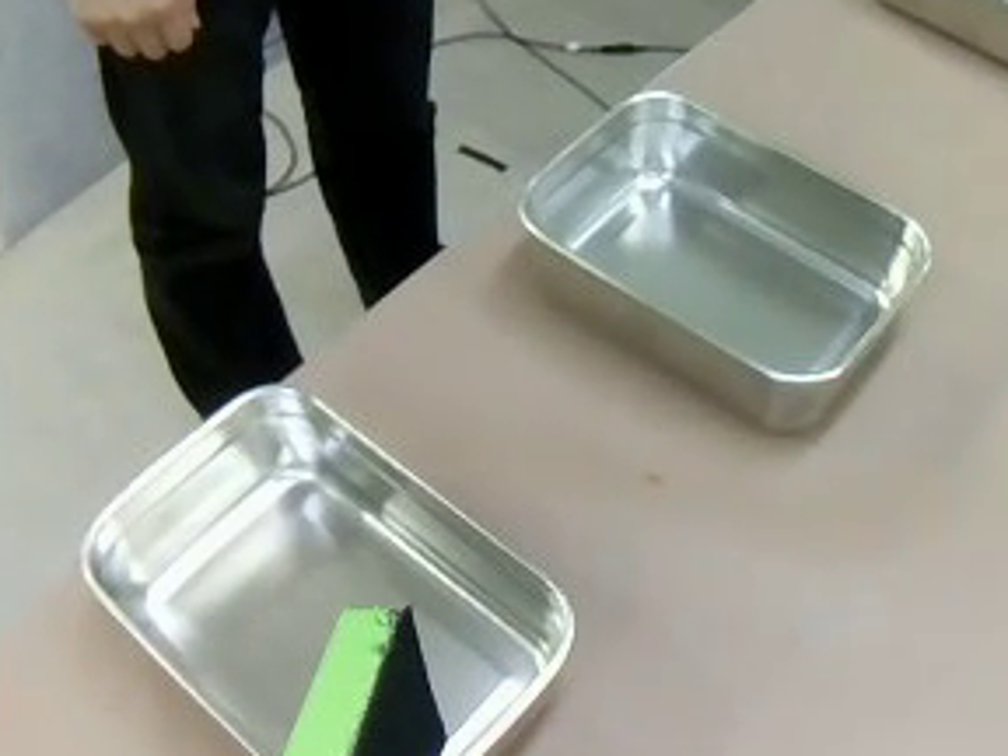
Find the depth of the container located at (x=740, y=267).
Roughly 65.9 centimetres.

What's your best estimate of how long the container located at (x=740, y=267) is?
Roughly 18.8 centimetres.

